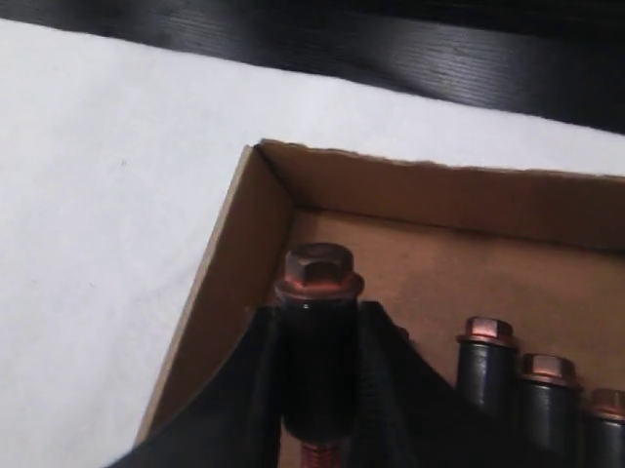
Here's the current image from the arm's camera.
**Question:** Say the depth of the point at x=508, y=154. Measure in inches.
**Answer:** 9.2 in.

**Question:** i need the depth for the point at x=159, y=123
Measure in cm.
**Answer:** 29.0 cm.

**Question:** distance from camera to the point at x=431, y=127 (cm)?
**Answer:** 25.1 cm.

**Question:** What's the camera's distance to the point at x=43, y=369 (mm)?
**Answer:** 228 mm.

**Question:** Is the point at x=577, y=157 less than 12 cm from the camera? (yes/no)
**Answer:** No.

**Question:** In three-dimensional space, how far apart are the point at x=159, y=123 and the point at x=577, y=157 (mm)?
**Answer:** 228 mm.

